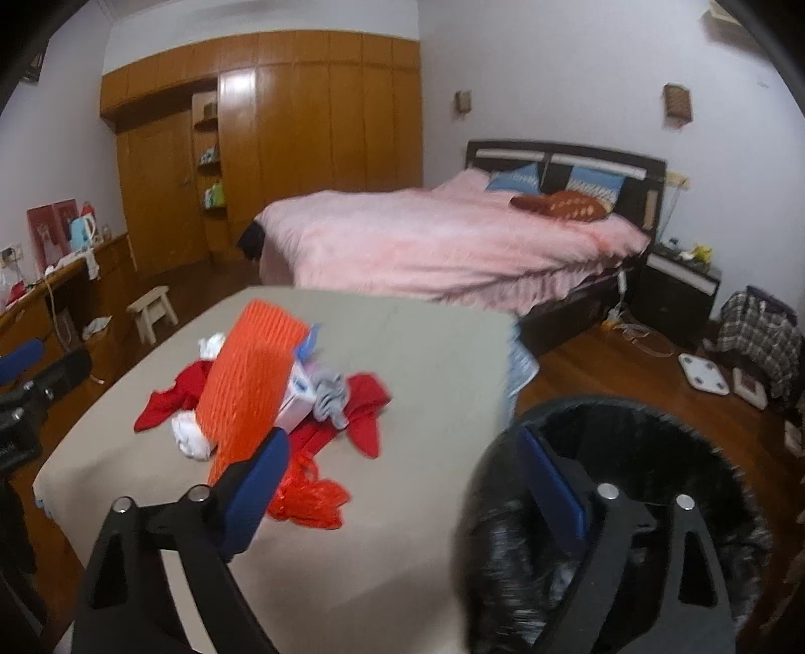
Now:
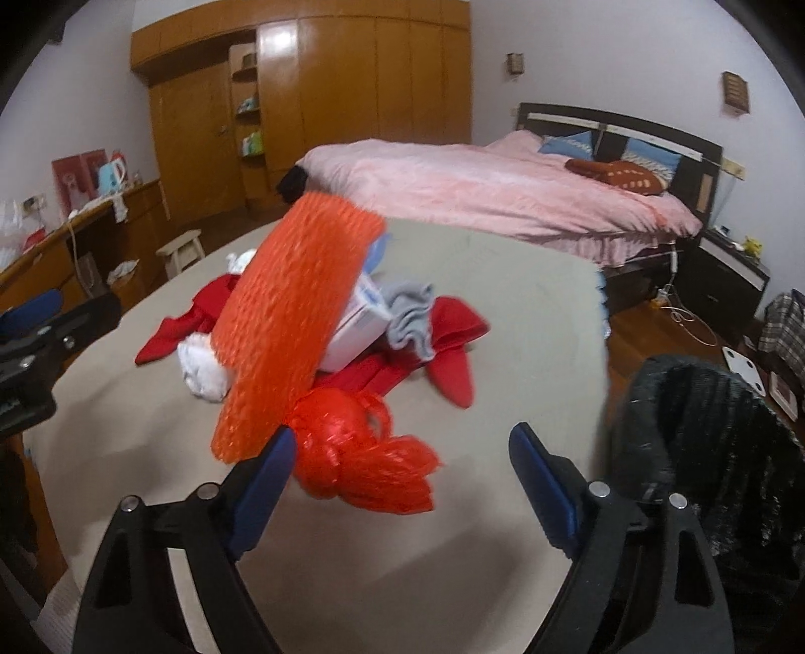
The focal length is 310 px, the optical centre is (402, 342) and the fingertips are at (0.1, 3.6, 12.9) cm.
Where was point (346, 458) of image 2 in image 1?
[287, 494]
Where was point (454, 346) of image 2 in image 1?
[366, 413]
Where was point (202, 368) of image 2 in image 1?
[191, 437]
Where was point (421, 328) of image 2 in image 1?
[336, 405]
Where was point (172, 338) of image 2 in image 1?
[162, 410]
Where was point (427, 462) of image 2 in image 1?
[338, 495]
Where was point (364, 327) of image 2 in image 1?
[296, 409]
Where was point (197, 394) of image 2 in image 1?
[189, 455]
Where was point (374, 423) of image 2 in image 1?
[308, 472]
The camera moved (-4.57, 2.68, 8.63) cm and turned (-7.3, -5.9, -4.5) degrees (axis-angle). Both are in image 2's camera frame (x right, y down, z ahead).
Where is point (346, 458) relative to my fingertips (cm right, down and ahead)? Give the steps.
Same point in image 1: (287, 494)
Lens distortion: too large to triangulate
Depth ~ 13.2 cm
Right of the camera ~ -2.5 cm
Down from the camera ~ 5.3 cm
Offset = (right, down, depth) - fingertips = (-2.5, 5.3, 13.2) - (0.1, 3.6, 12.9) = (-2.6, 1.7, 0.3) cm
Would the fingertips close on that exact spot? maybe
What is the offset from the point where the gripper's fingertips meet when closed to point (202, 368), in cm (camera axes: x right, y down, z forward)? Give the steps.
Same point in image 1: (191, 437)
Lens distortion: too large to triangulate
Depth ~ 17.9 cm
Right of the camera ~ -13.7 cm
Down from the camera ~ 1.7 cm
Offset = (right, down, depth) - fingertips = (-13.7, 1.7, 17.9) - (0.1, 3.6, 12.9) = (-13.8, -1.9, 5.0) cm
Would the fingertips close on that exact spot? no
